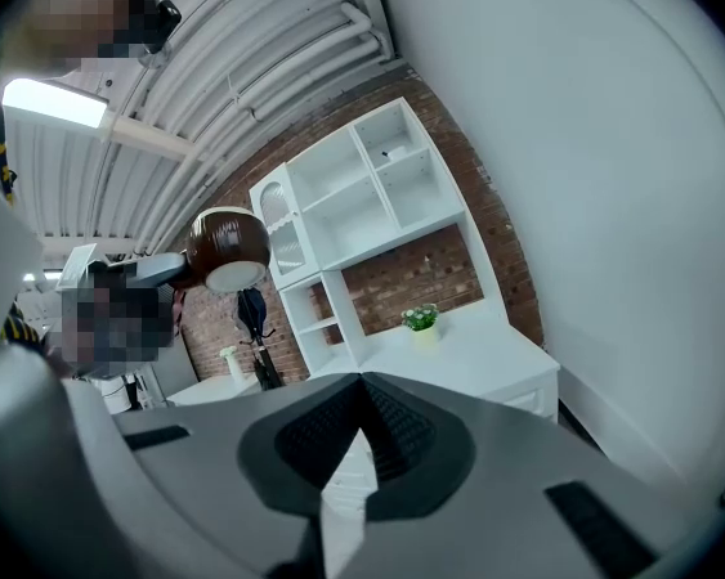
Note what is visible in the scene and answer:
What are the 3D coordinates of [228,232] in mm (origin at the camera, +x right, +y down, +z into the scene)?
(-142, -59, 177)

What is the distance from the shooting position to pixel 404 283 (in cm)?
112.9

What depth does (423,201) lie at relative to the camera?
3.156 feet

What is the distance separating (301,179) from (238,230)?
3.550ft

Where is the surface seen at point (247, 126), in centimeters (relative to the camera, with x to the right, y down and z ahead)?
(-85.1, -119.2, 103.9)

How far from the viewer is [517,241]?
3.003 ft

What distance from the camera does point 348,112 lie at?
1107 millimetres

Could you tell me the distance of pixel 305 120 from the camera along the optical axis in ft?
3.98

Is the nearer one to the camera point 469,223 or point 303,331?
point 469,223

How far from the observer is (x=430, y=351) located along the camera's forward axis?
31.56 inches

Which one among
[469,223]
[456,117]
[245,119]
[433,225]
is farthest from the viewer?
[245,119]

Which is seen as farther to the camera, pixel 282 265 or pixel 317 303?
pixel 317 303

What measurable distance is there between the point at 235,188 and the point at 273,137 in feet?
1.94

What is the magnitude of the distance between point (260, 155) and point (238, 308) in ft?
4.39

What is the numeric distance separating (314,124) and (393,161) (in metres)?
0.97

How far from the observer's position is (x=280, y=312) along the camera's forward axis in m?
1.42

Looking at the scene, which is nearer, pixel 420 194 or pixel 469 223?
pixel 469 223

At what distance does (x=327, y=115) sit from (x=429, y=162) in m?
0.99

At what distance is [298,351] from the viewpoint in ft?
4.65

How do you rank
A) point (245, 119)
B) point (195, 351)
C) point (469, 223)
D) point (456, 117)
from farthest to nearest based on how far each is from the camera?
point (195, 351) > point (245, 119) > point (456, 117) > point (469, 223)

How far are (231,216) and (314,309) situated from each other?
1.18m

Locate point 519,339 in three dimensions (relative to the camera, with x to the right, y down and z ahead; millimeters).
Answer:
(556, 182, 575)

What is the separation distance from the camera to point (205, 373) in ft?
6.31
